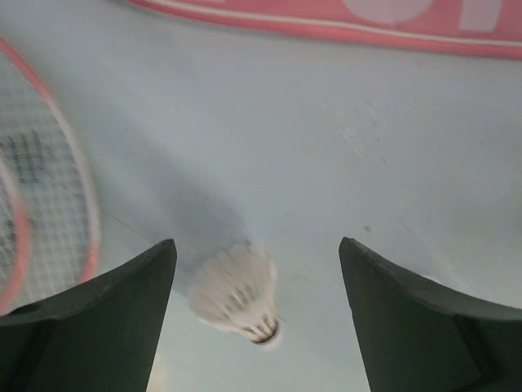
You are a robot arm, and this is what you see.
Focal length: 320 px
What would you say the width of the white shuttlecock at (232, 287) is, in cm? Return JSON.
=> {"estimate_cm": 6.9}
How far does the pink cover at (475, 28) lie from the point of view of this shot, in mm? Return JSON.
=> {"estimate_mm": 220}
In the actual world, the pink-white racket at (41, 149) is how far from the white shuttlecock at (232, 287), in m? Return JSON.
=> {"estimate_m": 0.169}
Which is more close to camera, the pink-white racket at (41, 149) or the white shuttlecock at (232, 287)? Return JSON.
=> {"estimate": "pink-white racket"}
